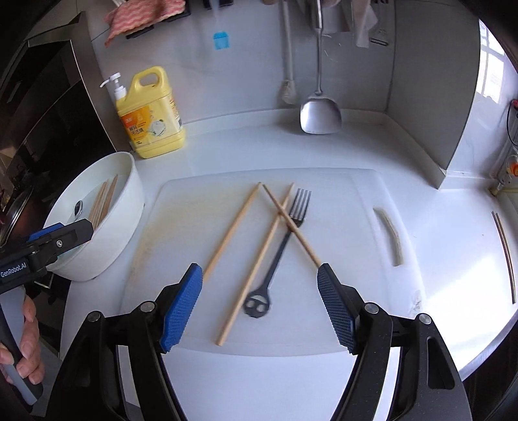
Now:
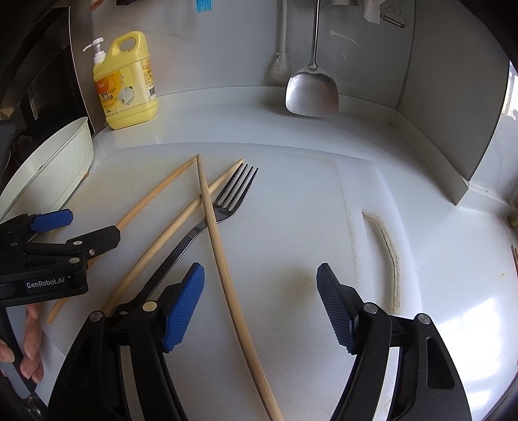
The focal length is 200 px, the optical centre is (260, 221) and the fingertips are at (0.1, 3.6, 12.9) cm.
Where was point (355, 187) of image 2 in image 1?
[367, 191]
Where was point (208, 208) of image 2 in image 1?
[289, 221]
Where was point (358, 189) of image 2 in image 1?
[369, 192]
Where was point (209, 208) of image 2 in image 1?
[290, 221]
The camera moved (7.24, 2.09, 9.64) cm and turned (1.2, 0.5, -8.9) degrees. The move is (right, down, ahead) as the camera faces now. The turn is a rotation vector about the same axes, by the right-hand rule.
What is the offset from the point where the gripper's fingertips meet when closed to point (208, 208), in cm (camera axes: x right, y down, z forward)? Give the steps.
Same point in image 1: (289, 221)
Lens distortion: small
Corrected for the turn = (289, 221) rotated by (-1.2, -0.5, 8.9) degrees = (287, 230)
Shift in x = 287 - 208 = 79 px
Pixels from centre = 287 - 260 = 27 px
Depth = (focal length * move right - pixels from centre * move ahead) / shift = (200 * 7.24 - 27 * 9.64) / 79 = (1448 - 260.28) / 79 = 1187.72 / 79 = 15.0 cm
Right of the camera = (x - centre x) * depth / focal length = (208 - 260) * 15.0 / 200 = -3.9 cm
Down from the camera = (y - centre y) * depth / focal length = (208 - 221) * 15.0 / 200 = -1.0 cm
From the fingertips = (right, down, depth) - fingertips = (-3.9, -1.0, 15.0) - (0.1, 3.6, 12.9) = (-4.0, -4.6, 2.1) cm
Between the fingers? no
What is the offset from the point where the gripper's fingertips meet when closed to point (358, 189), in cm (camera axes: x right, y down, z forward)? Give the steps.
Same point in image 1: (369, 192)
Lens distortion: too large to triangulate
Estimated depth ≈ 17.9 cm
Right of the camera ≈ 9.7 cm
Down from the camera ≈ -3.2 cm
From the fingertips = (right, down, depth) - fingertips = (9.7, -3.2, 17.9) - (0.1, 3.6, 12.9) = (9.6, -6.8, 5.0) cm
Between the fingers? no
